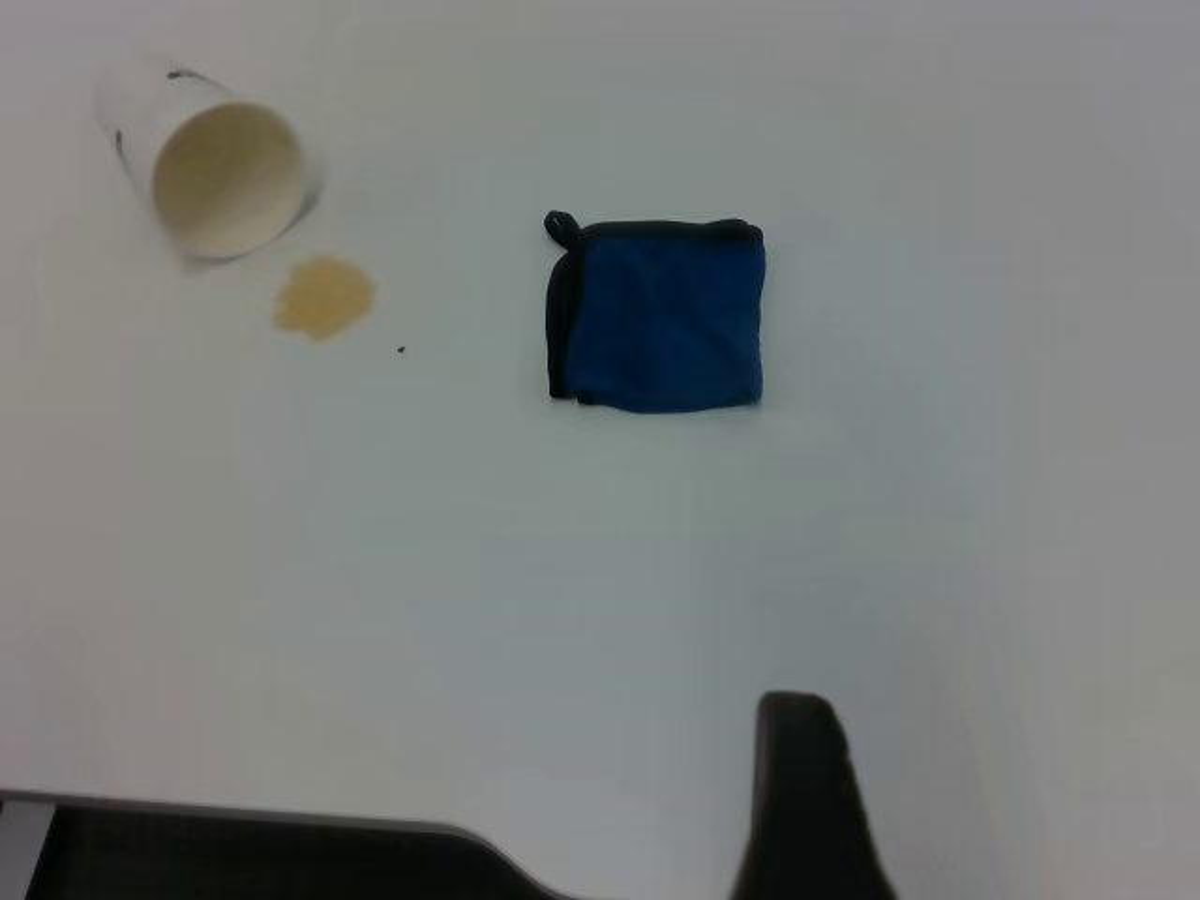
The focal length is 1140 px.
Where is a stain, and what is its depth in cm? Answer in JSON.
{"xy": [323, 297], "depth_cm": 60.9}
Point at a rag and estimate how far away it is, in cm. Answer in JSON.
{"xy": [662, 312], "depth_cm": 57.8}
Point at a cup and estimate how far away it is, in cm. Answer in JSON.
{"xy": [214, 169], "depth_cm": 61.4}
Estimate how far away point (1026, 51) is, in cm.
68.0
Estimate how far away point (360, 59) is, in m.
0.70
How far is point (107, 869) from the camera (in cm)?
46.4
